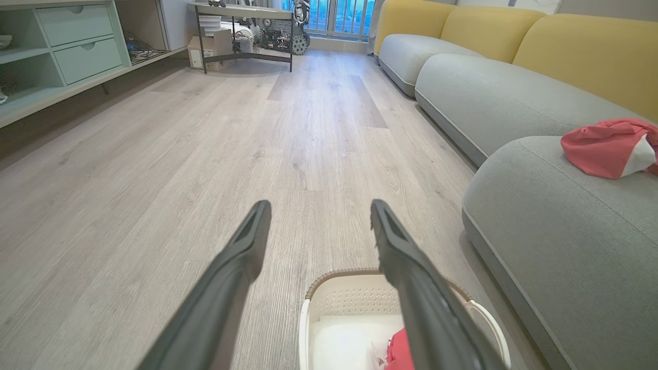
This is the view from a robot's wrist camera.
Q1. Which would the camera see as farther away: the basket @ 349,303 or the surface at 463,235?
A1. The surface at 463,235.

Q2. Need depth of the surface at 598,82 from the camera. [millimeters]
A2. 1077 millimeters.

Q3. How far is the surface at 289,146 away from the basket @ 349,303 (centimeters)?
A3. 78.1 centimeters.

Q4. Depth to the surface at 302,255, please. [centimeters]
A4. 66.3 centimeters.

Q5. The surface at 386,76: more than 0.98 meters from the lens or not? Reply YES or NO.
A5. YES.

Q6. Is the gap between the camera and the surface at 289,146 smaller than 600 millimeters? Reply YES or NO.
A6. NO.

